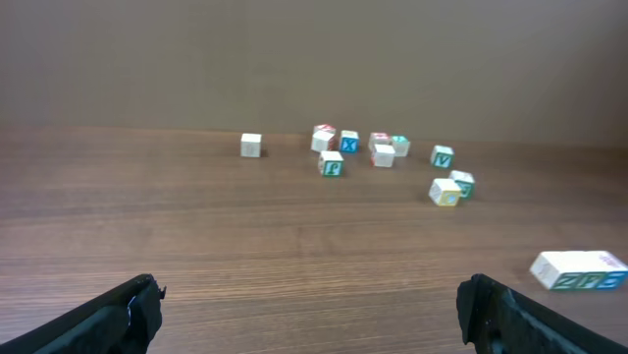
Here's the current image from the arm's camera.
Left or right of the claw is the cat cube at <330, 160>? right
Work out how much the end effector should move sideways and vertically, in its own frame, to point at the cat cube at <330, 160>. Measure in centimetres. right: 2.2 centimetres, down: 12.0 centimetres
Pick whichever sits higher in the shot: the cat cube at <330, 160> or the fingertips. the cat cube at <330, 160>
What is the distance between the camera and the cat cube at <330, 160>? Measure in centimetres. ~49.0 centimetres
